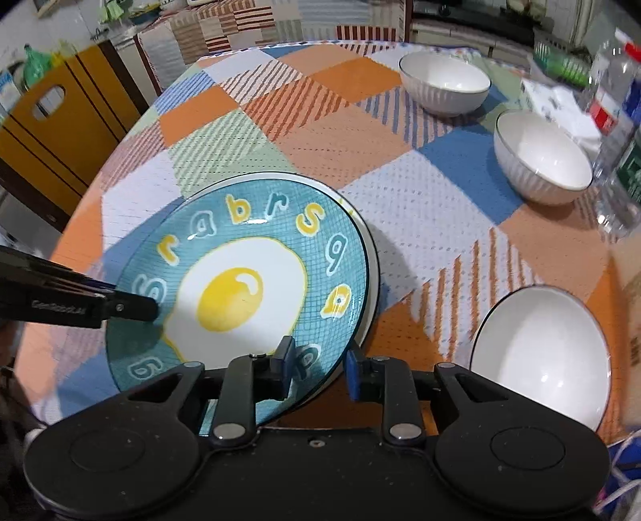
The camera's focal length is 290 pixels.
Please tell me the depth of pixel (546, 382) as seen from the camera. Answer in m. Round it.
0.16 m

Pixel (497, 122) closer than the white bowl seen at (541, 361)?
no

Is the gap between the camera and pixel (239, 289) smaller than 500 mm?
yes

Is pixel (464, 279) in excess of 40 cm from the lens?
no

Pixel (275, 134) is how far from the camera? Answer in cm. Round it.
34 cm

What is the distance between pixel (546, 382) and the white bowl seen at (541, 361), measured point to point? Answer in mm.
18 mm

